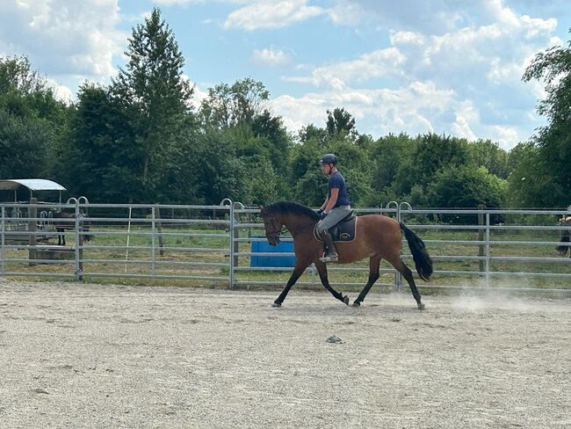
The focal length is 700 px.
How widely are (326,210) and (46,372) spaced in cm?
531

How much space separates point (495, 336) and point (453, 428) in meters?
3.92

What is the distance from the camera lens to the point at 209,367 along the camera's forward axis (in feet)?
20.8

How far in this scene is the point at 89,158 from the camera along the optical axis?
41.7m

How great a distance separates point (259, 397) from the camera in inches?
210

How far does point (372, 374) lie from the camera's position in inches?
242

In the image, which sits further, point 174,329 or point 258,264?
point 258,264

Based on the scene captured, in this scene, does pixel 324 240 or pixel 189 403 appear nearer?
pixel 189 403

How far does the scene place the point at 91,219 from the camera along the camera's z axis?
547 inches

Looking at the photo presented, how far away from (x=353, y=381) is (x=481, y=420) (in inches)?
53.5

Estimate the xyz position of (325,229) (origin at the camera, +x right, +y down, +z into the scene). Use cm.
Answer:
(59, 22, 1041)

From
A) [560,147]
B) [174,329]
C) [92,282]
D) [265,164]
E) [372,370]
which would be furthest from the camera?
[265,164]

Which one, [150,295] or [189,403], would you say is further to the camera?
[150,295]

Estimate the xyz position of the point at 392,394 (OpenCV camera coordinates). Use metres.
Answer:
(0.83, 1.40, 5.48)

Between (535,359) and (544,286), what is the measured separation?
279 inches

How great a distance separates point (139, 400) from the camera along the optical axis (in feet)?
17.1

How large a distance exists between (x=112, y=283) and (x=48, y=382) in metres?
8.13

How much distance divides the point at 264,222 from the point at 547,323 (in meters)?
4.36

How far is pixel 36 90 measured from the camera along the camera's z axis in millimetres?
65000

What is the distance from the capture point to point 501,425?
4664 mm

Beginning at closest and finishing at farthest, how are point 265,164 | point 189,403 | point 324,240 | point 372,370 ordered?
1. point 189,403
2. point 372,370
3. point 324,240
4. point 265,164

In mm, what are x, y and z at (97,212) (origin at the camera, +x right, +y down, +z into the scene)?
(-7694, -90, 28641)

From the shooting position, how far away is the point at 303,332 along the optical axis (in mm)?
8359
